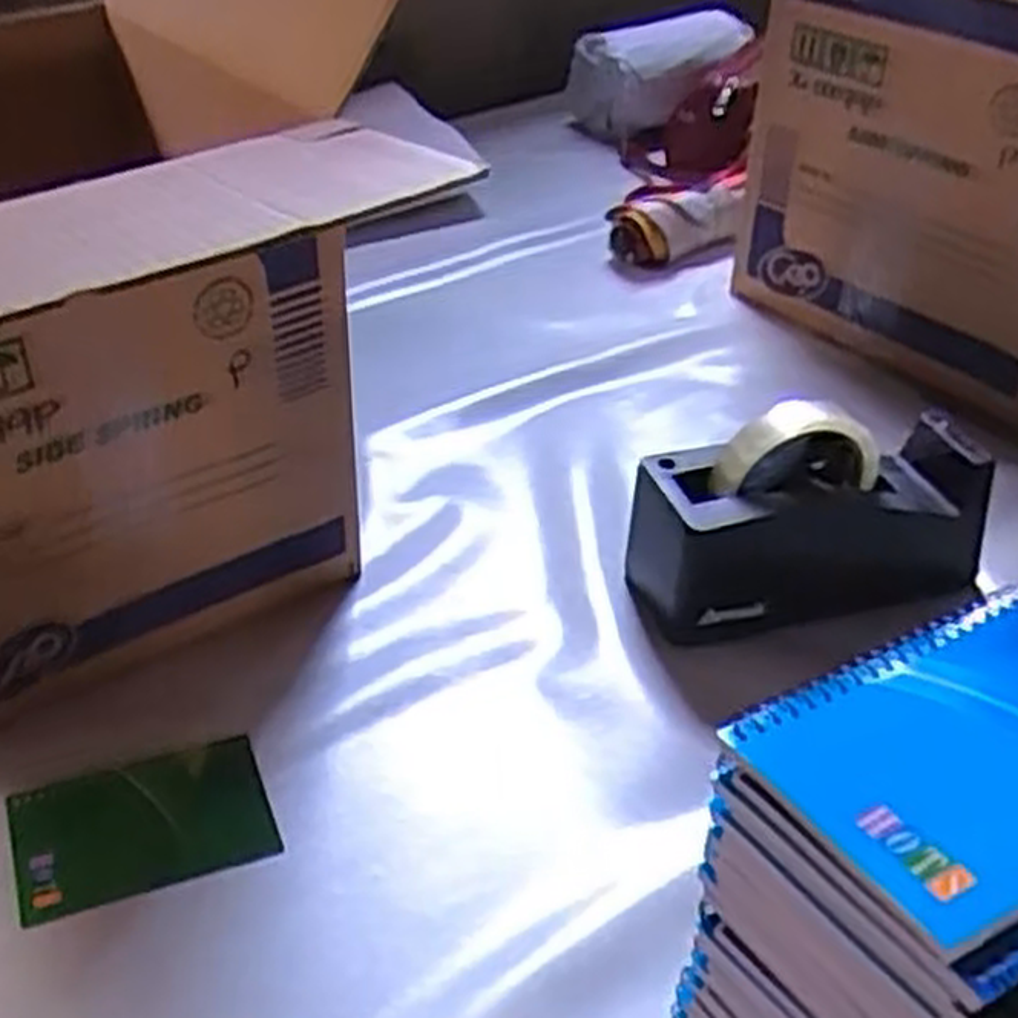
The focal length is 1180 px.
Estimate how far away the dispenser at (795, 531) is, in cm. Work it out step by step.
Edge pixels: (625, 554), (991, 494)
Actual size ~ 22.1 cm
Size in the image = sqrt((991 - 625)**2 + (554 - 494)**2) = 371 px
Distance from the camera = focal length * actual size / size in the image = 1180 * 22.1 / 371 = 70.3 cm
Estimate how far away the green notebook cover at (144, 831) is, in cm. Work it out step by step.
Edge pixels: (13, 863), (265, 788)
Actual size ~ 13.4 cm
Size in the image = sqrt((265 - 13)**2 + (863 - 788)**2) = 263 px
Distance from the camera = focal length * actual size / size in the image = 1180 * 13.4 / 263 = 60.1 cm
